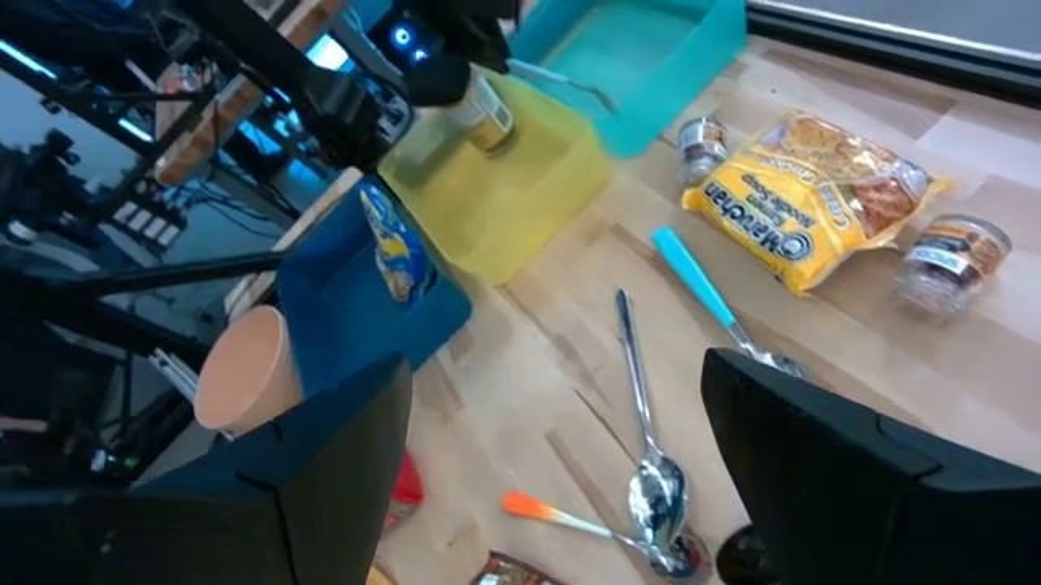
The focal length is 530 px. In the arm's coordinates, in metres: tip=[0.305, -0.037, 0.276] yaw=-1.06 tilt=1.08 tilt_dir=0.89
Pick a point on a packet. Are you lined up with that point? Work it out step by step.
Packet: at (815, 195)
Spot straight below the gripper: (823, 550)
Error right in the picture ≈ 0.065 m
Error up in the picture ≈ 0.210 m
Picture right, in the arm's axes = (cos(yaw), sin(yaw)) = (cos(-1.06), sin(-1.06)) = (0.489, -0.872)
Picture up, in the arm's axes = (-sin(yaw), cos(yaw)) = (0.872, 0.489)
Move = error right × picture right + error up × picture up = 0.065 × (0.489, -0.872) + 0.210 × (0.872, 0.489) = (0.215, 0.046) m
New position = tip + move = (0.305, -0.037) + (0.215, 0.046) = (0.520, 0.009) m
Length of the move = √(0.215² + 0.046²) = 0.220 m
Lined up (within 0.02 m)? 0.220 ≥ 0.02, so no
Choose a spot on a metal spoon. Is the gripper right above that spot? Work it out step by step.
Metal spoon: at (656, 486)
Spot straight below the gripper: (823, 550)
Error right in the picture ≈ -0.086 m
Error up in the picture ≈ 0.043 m
Picture right, in the arm's axes = (cos(yaw), sin(yaw)) = (cos(-1.06), sin(-1.06)) = (0.489, -0.872)
Picture up, in the arm's axes = (-sin(yaw), cos(yaw)) = (0.872, 0.489)
Move = error right × picture right + error up × picture up = -0.086 × (0.489, -0.872) + 0.043 × (0.872, 0.489) = (-0.005, 0.096) m
New position = tip + move = (0.305, -0.037) + (-0.005, 0.096) = (0.300, 0.059) m
Length of the move = √((-0.005)² + 0.096²) = 0.096 m
Lined up (within 0.02 m)? 0.096 ≥ 0.02, so no
